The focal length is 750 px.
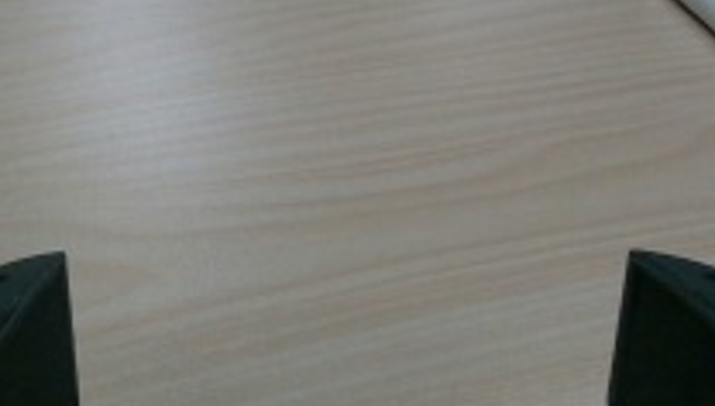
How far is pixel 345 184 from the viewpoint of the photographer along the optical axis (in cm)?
23.4

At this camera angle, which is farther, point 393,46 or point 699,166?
point 393,46

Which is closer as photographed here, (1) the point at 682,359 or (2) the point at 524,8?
(1) the point at 682,359

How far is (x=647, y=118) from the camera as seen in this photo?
278 millimetres

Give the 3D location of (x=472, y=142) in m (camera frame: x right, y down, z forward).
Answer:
(0.038, -0.020, 0.256)

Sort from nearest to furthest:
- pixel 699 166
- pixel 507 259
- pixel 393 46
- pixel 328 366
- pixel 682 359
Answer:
1. pixel 682 359
2. pixel 328 366
3. pixel 507 259
4. pixel 699 166
5. pixel 393 46

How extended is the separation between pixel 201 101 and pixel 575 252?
132mm

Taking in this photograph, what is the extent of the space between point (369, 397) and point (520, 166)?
0.104 m

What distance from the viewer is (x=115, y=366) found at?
174 mm

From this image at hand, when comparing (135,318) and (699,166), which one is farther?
(699,166)

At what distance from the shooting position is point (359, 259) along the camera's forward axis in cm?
21.0

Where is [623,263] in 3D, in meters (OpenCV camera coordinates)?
(0.076, 0.018, 0.222)

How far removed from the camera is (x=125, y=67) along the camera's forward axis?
268 mm

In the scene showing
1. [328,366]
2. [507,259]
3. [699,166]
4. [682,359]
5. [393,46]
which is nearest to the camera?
[682,359]

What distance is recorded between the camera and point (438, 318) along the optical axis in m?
0.198

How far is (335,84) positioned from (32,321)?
7.99 inches

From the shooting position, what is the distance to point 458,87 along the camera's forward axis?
0.280 meters

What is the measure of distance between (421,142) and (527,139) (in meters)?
0.037

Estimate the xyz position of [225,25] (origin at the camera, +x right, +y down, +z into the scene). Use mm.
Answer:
(-53, -70, 296)

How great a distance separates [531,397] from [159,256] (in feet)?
0.340

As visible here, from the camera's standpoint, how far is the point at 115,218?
211mm

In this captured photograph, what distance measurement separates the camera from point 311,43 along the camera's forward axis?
29.2 centimetres

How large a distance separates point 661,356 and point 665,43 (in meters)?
0.258
